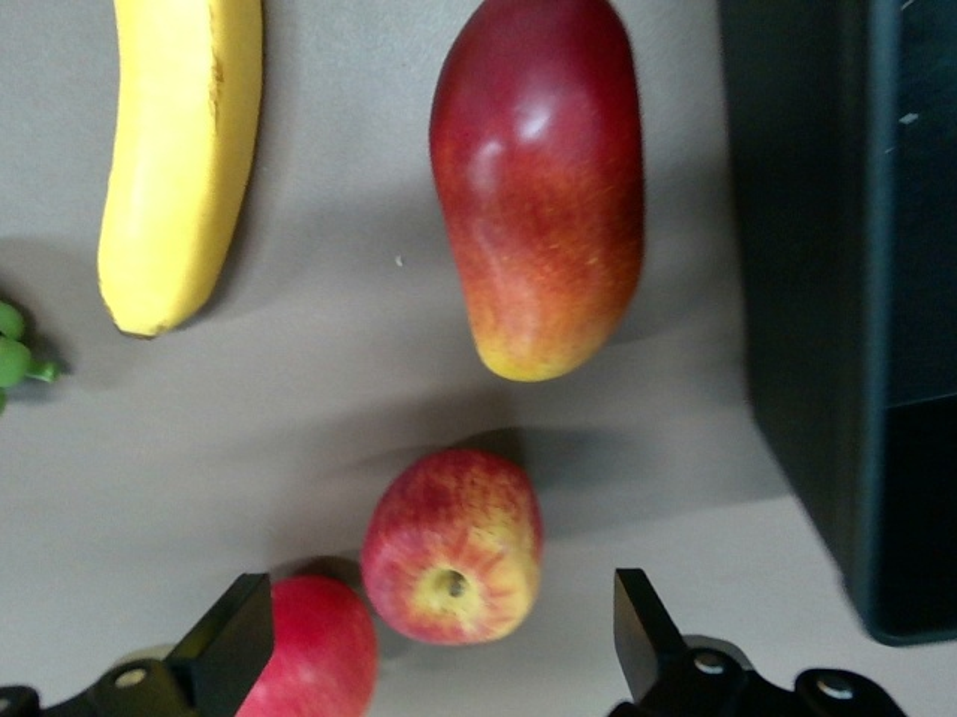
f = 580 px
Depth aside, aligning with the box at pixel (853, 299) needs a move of 3.7 inches to the right and 3.1 inches up.
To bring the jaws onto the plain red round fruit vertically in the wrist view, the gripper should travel 2.6 inches down.
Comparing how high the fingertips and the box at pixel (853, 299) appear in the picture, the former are lower.
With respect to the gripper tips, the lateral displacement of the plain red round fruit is 2.5 inches to the left.
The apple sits 1.4 inches from the gripper's fingertips.
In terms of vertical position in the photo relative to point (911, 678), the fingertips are further up.
